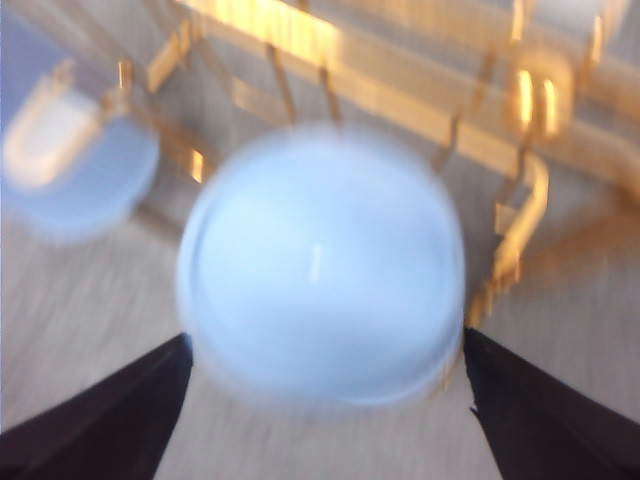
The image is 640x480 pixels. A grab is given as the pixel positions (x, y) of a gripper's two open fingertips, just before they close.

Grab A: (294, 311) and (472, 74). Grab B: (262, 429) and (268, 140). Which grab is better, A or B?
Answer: B

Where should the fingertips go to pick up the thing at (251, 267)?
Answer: [[234, 391], [435, 155]]

